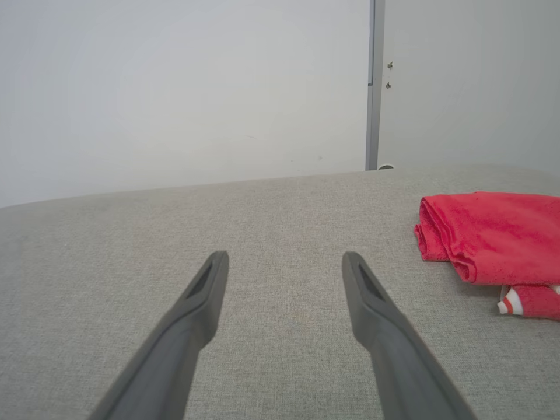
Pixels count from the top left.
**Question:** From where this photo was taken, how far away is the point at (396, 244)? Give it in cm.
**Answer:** 28.9

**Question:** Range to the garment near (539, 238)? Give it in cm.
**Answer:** 23.0

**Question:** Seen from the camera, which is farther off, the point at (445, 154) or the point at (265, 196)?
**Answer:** point at (445, 154)

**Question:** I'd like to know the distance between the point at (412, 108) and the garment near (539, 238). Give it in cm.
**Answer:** 51.2

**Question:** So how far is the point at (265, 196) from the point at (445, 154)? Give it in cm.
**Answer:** 54.6

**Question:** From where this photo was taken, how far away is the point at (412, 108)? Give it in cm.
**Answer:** 66.1

